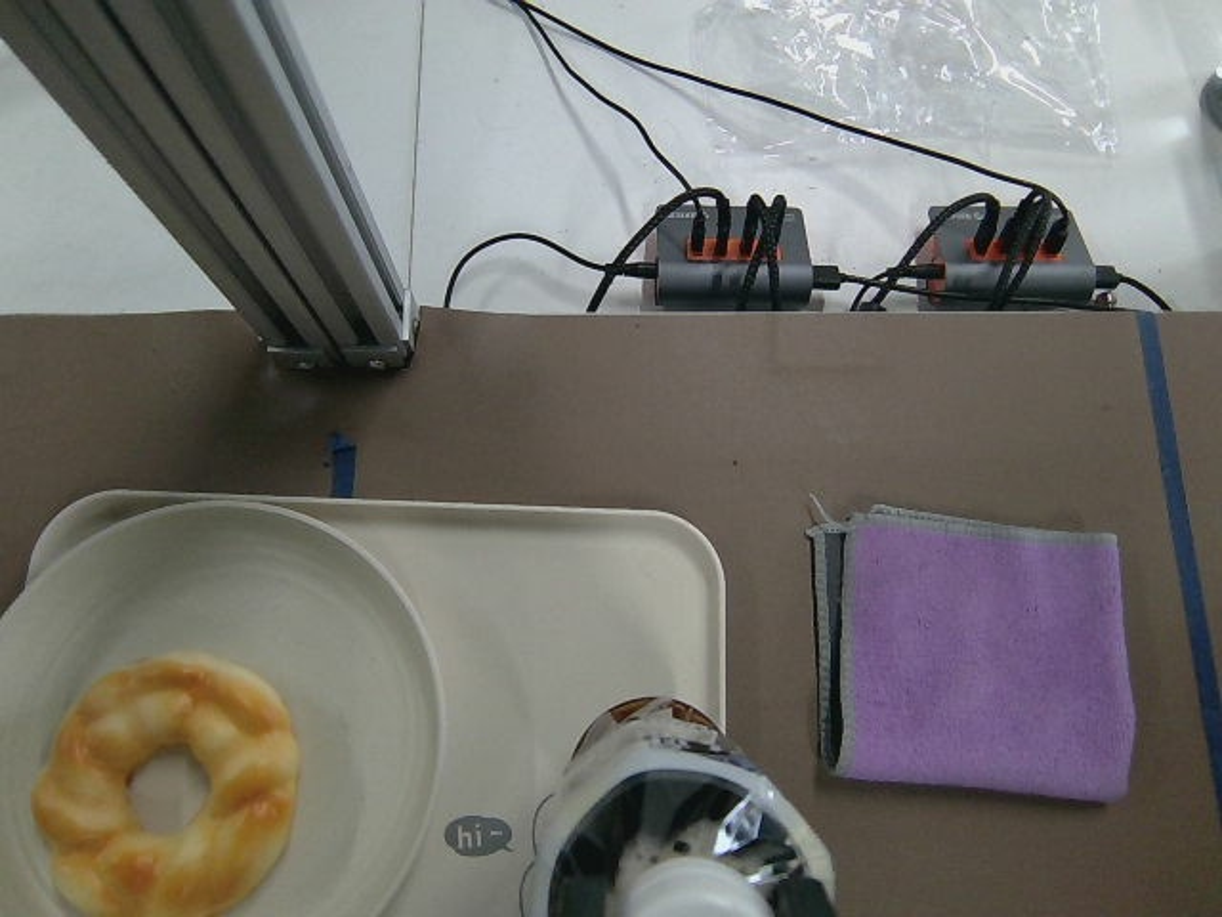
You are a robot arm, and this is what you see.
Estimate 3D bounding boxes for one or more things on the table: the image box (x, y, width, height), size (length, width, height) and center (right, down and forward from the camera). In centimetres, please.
purple cloth: [829, 508, 305, 294]; [12.5, 11.6, 2.2]; [16.3, 8.5, 39.2] cm

